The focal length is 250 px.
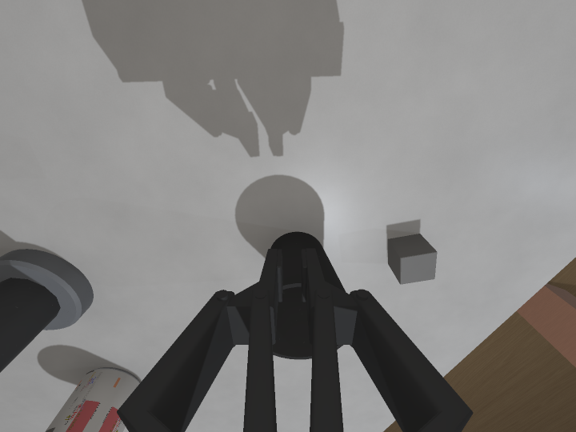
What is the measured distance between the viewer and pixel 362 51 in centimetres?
16.5

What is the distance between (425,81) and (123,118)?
8.61 inches

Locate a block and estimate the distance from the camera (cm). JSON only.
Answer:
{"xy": [411, 258], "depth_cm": 20.6}

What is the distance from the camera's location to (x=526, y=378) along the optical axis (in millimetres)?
1879

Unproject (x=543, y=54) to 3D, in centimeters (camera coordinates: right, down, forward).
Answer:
(17.3, -10.9, 16.7)

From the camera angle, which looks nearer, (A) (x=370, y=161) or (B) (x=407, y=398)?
(B) (x=407, y=398)

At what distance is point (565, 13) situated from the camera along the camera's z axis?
0.157 metres

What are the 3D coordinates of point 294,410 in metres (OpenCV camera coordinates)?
(0.010, 0.288, 0.367)

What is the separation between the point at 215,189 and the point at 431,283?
9.30 inches

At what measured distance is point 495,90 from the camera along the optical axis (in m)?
0.177

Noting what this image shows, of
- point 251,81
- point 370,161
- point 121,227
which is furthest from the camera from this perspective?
point 121,227

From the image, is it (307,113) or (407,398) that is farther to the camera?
(307,113)

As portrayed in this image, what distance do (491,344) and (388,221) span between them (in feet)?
7.061

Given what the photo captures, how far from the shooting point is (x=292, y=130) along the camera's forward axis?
18.8 cm

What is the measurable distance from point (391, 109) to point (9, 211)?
0.329 m

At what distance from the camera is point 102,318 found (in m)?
0.275

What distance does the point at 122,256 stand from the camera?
0.238 metres

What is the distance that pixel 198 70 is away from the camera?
169 millimetres
